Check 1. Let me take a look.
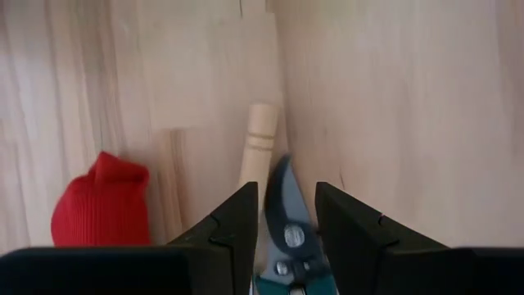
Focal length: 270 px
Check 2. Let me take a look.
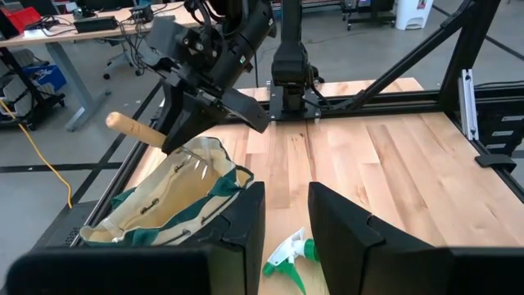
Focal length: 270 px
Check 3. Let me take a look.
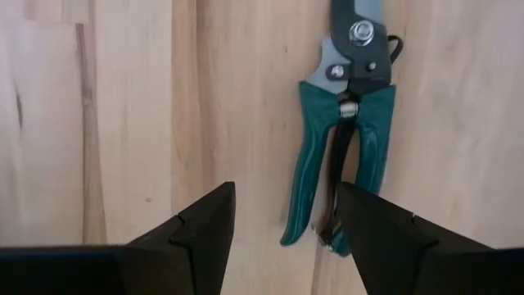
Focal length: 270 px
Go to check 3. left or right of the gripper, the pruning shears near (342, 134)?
Right, as far as I can tell.

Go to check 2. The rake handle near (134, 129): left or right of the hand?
Left for the rake handle near (134, 129).

